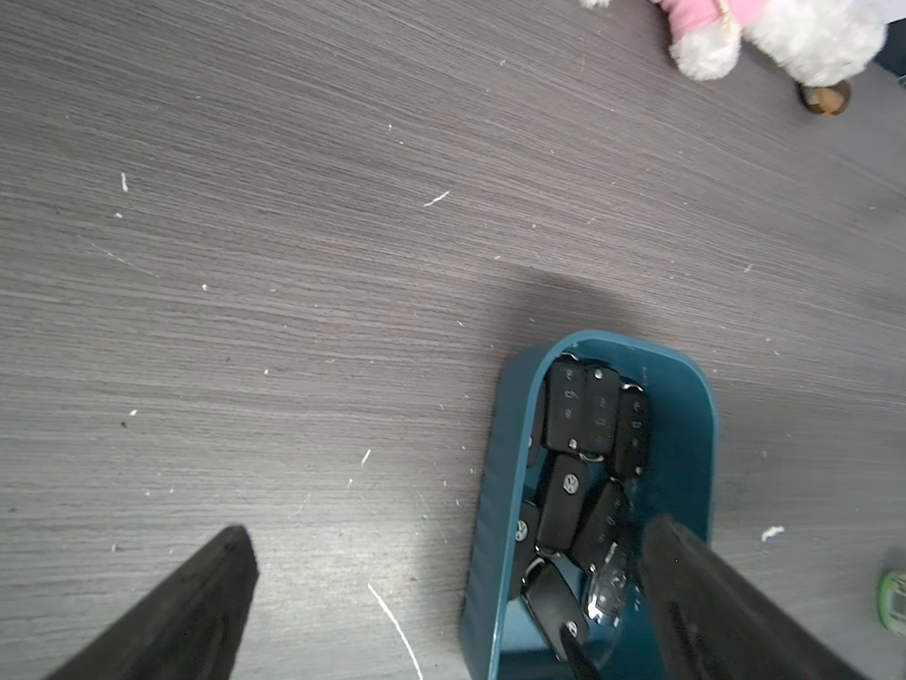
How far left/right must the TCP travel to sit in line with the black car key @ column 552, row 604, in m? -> right: 0.075
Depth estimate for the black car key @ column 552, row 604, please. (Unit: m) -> 0.286
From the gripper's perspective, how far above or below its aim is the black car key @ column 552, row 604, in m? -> down: 0.206
